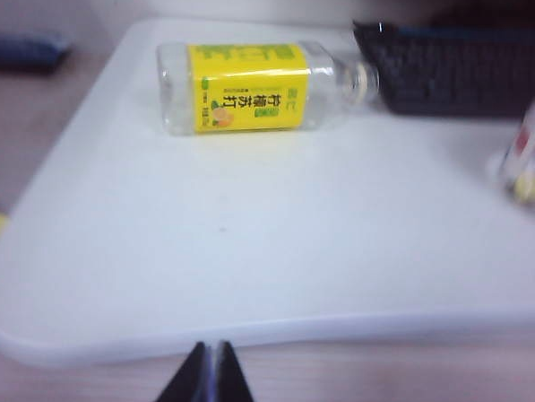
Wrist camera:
State the distance between the gripper fingertips and the box at x=521, y=157. Answer in inches. Answer in JSON. Answer: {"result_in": 10.7}
move needed by the fingertips to reach the yellow label at x=248, y=87, gripper frame
Answer in inches. Answer in JSON. Positive means left and up and forward. Answer: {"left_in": -0.1, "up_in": 0.1, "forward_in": 9.0}
